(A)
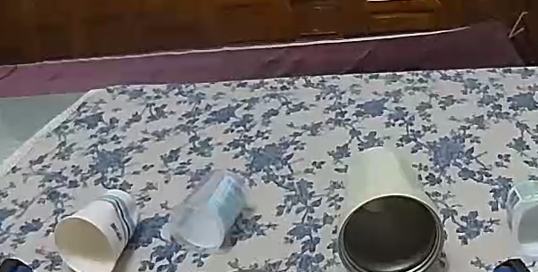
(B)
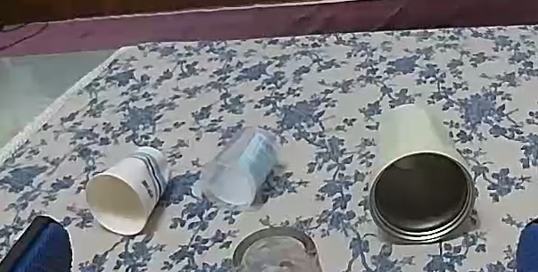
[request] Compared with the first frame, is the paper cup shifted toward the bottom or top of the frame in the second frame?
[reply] top
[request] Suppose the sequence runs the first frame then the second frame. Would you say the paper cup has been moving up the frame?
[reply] yes
